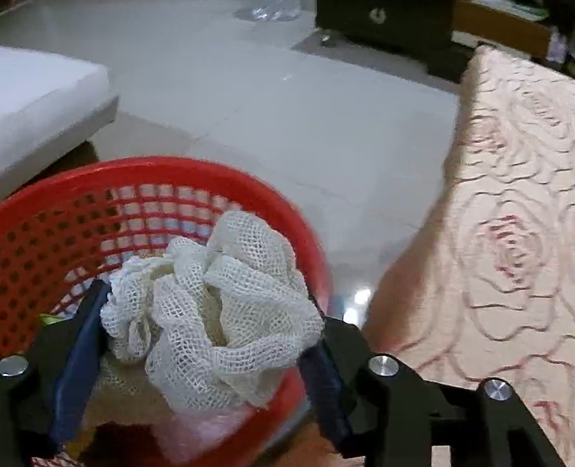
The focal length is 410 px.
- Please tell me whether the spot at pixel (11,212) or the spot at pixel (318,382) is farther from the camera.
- The spot at pixel (11,212).
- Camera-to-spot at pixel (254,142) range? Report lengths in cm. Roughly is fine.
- 102 cm.
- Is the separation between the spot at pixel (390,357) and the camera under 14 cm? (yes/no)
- Yes.
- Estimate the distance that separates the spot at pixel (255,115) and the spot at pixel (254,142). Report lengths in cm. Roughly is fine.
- 13 cm.
